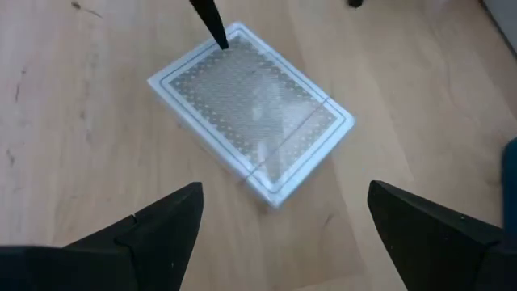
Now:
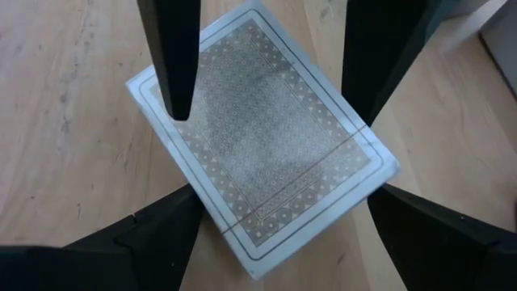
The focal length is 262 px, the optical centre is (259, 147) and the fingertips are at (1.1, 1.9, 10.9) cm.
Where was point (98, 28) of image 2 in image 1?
[101, 49]
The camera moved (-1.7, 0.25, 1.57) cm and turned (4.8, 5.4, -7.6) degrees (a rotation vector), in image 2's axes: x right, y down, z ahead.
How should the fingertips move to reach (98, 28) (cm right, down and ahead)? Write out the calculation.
In image 1: (101, 49)
Lens distortion: small
Corrected for the turn = (101, 49) rotated by (-4.8, -5.4, 7.6) degrees = (85, 46)
Disparity in y = 46 − 28 = 18 px
Pixels from centre = 46 − 147 = -101 px
Depth = (focal length × move down − pixels from centre × move ahead) / disparity = (262 × 0.25 − (-101) × 1.57) / 18 = (65.5 − (-158.57)) / 18 = 224.07 / 18 = 12.4 cm
Right of the camera = (x − centre x) × depth / focal length = (98 − 259) × 12.4 / 262 = -7.6 cm
Down from the camera = (y − centre y) × depth / focal length = (28 − 147) × 12.4 / 262 = -5.6 cm
Offset = (right, down, depth) − fingertips = (-7.6, -5.6, 12.4) − (1.1, 1.9, 10.9) = (-8.7, -7.5, 1.5) cm
Is that point where the fingertips would close? no
